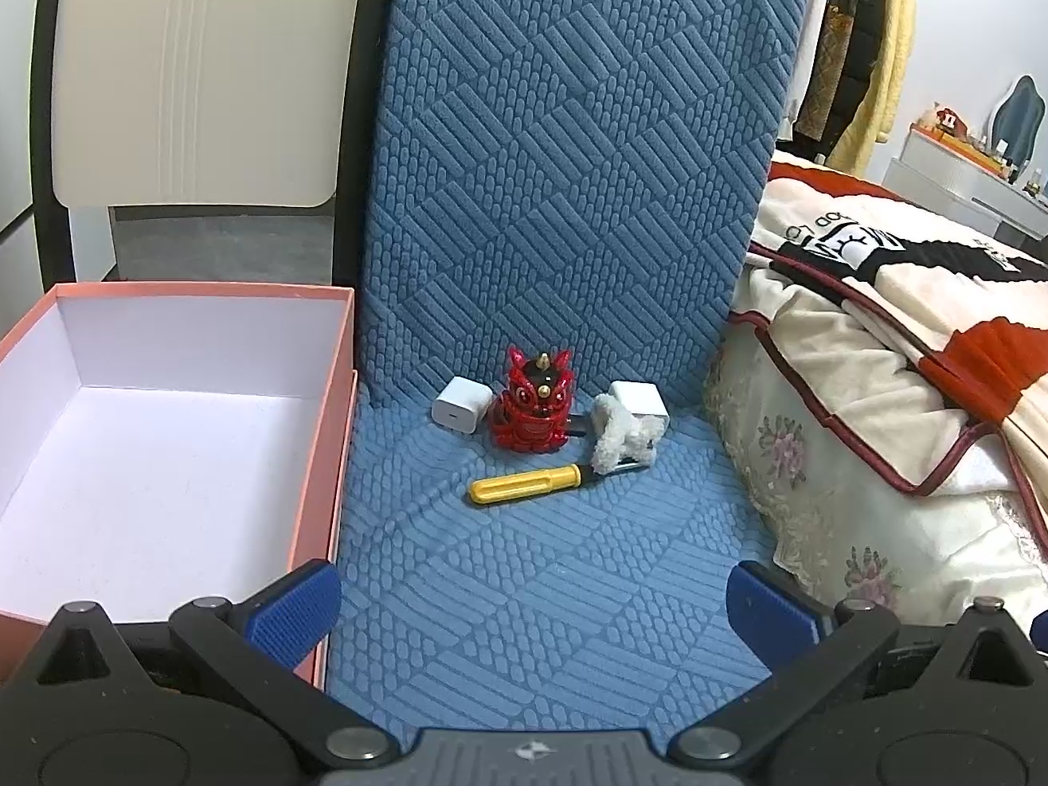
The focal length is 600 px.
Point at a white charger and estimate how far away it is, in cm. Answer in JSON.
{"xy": [463, 406], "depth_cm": 52.6}
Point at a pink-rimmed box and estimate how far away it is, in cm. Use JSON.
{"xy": [144, 449], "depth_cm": 44.0}
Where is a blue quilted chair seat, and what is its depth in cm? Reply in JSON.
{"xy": [565, 104], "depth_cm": 43.7}
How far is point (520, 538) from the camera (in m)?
0.453
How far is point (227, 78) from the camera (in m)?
0.372
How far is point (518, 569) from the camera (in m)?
0.428
